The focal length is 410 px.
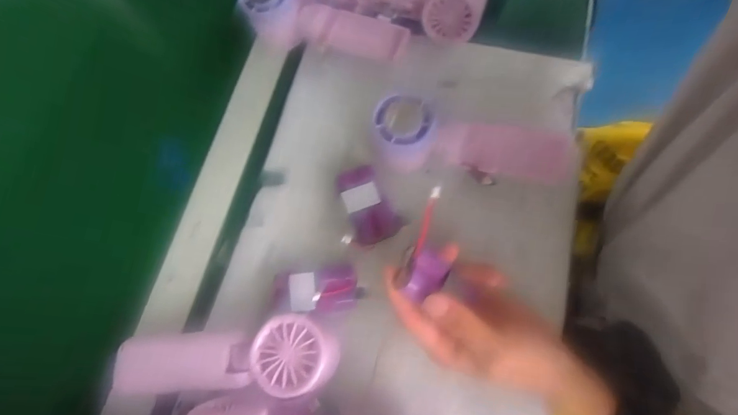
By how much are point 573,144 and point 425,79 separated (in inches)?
5.76

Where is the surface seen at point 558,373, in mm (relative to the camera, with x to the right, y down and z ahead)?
(122, 107, 261)

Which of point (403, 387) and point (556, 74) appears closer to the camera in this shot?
point (403, 387)

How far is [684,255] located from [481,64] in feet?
0.768

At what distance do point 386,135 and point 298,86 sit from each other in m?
0.114

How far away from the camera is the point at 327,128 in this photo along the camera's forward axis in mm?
379

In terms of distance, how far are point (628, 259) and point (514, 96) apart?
0.175 m

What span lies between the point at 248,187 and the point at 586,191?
0.367 m

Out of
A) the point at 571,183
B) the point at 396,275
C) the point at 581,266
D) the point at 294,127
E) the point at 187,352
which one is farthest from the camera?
the point at 581,266

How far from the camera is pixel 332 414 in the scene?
0.986ft

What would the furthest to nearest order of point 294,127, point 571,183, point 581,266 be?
point 581,266, point 294,127, point 571,183

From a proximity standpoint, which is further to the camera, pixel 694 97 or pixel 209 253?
pixel 209 253

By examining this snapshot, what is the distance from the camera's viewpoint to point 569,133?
36.7cm

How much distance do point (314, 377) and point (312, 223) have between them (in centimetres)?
13.2

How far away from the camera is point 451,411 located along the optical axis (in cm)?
31.2

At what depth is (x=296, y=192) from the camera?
371 mm

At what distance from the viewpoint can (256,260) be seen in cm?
35.1

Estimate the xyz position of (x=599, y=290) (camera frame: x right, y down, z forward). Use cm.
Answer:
(21.2, 7.7, 37.4)

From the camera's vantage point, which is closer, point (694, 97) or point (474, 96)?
point (694, 97)

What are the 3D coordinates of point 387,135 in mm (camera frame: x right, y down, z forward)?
(15, -59, 330)

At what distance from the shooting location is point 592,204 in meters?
0.453

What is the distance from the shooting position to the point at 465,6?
14.62 inches

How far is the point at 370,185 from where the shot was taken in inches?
13.95
